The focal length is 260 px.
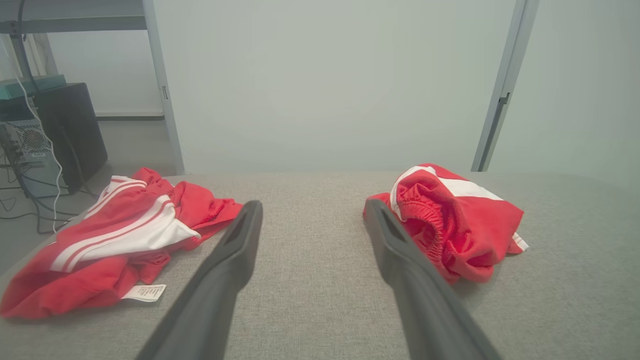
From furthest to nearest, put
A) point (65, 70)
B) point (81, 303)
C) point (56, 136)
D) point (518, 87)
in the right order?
1. point (65, 70)
2. point (56, 136)
3. point (518, 87)
4. point (81, 303)

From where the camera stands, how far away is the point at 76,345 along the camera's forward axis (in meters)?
0.20

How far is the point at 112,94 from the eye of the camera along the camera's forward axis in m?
2.53

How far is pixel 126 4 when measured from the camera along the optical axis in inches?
27.20

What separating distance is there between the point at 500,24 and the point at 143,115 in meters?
2.98

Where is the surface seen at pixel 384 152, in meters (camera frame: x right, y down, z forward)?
(0.205, -0.088, 0.847)

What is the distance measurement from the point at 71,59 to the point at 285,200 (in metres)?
3.21

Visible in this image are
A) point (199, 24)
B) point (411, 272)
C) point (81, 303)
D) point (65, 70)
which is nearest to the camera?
point (411, 272)

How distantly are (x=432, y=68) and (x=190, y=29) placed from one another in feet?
2.16

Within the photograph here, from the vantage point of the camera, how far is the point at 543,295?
9.90 inches

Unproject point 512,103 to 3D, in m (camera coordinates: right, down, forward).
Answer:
(0.587, -0.235, 0.800)

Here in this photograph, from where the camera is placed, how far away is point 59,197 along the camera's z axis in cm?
115.4

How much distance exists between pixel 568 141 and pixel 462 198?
0.88m

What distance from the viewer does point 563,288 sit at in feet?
0.84

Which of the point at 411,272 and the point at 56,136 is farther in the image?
the point at 56,136

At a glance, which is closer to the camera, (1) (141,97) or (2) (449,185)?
(2) (449,185)

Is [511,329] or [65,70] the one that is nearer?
[511,329]

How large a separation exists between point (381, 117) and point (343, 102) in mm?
127

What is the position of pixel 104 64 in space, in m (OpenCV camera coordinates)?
(-2.026, -1.094, 2.425)

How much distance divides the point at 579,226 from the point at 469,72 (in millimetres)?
551

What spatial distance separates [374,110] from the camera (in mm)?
789

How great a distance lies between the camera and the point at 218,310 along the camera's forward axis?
0.214 feet

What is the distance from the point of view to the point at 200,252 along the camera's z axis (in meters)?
0.29
